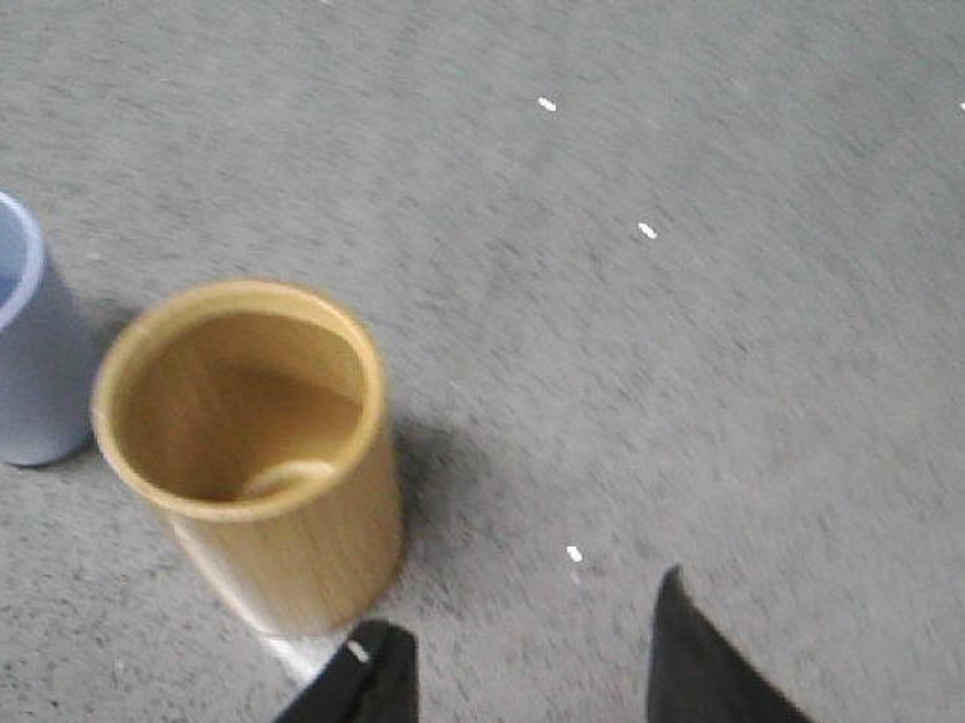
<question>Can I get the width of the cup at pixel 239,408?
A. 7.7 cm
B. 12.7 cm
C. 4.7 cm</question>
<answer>A. 7.7 cm</answer>
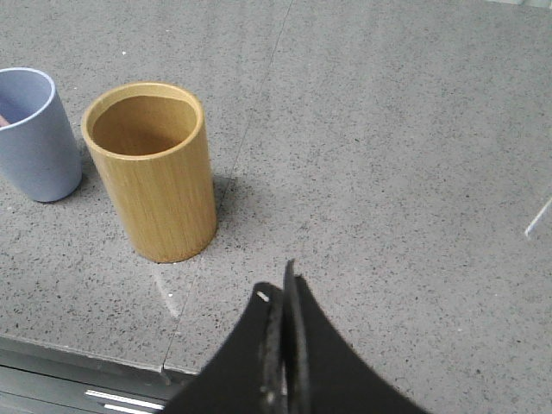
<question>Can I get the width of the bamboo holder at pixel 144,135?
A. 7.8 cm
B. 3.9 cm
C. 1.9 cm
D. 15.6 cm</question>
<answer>A. 7.8 cm</answer>
